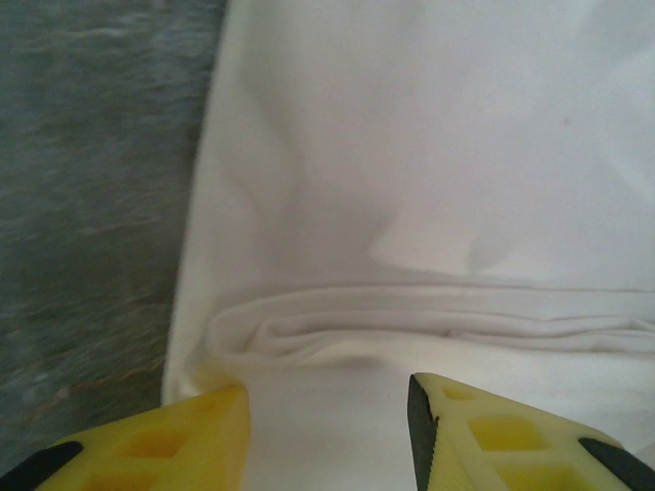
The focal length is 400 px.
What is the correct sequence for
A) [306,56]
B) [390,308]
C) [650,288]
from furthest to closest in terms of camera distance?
[650,288]
[390,308]
[306,56]

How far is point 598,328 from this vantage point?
13.5 centimetres

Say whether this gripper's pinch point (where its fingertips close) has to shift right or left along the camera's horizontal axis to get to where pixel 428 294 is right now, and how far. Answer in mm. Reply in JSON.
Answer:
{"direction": "right", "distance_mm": 27}

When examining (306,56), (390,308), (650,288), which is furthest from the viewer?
(650,288)

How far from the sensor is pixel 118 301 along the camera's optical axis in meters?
0.08

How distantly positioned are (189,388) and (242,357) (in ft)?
0.05

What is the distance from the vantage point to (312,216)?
0.09 m

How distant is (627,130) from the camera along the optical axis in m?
0.12

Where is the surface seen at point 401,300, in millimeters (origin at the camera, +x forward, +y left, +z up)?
(103, -20, -14)

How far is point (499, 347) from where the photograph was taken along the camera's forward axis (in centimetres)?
11.7

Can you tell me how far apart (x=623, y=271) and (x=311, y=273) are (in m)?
0.11

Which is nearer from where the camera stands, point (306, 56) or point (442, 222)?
point (306, 56)

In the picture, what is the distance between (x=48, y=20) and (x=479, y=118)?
0.09 meters

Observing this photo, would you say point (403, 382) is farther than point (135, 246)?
Yes

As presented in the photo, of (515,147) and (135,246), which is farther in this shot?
(515,147)

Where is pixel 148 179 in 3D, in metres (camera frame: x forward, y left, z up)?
(0.078, 0.034, 0.013)

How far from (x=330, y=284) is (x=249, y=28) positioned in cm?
5.7

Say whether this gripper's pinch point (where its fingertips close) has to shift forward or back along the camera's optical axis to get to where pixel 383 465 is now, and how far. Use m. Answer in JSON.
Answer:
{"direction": "forward", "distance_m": 0.020}

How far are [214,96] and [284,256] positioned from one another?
0.117ft

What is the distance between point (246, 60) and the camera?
0.08 m

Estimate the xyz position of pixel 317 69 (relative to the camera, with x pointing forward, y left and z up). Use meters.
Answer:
(0.081, 0.001, 0.036)

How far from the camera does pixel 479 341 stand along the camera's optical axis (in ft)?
0.37

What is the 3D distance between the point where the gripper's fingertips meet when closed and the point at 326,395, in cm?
0.8

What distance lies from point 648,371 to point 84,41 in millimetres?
189

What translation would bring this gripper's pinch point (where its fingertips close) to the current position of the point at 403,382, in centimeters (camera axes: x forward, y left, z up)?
(1.3, -2.0, -0.1)

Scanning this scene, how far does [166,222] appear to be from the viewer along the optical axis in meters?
0.08

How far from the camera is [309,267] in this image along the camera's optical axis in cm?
9.3
